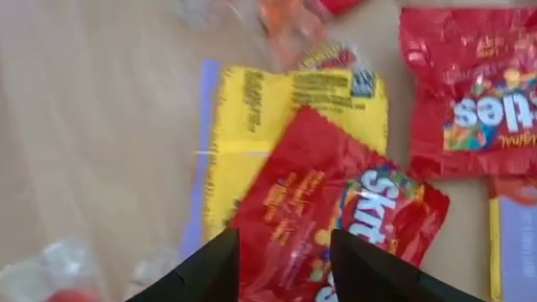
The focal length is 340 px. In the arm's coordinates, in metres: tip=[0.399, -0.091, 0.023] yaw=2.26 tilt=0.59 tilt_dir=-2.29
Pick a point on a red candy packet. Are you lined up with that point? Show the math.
Red candy packet: at (328, 186)
Going straight down, the gripper lands at: (292, 244)
Gap right in the image ≈ 0.014 m
Gap up in the image ≈ 0.021 m
Image right, in the arm's axes = (cos(yaw), sin(yaw)) = (cos(2.26), sin(2.26)) = (-0.636, 0.772)
Image up, in the arm's axes = (-sin(yaw), cos(yaw)) = (-0.772, -0.636)
Move = gap right × image right + gap up × image up = 0.014 × (-0.636, 0.772) + 0.021 × (-0.772, -0.636) = (-0.025, -0.003) m
New position = tip + move = (0.399, -0.091) + (-0.025, -0.003) = (0.374, -0.094) m
Distance to move = √((-0.025)² + (-0.003)²) = 0.025 m
Lined up (within 0.02 m)? 0.025 ≥ 0.02, so no
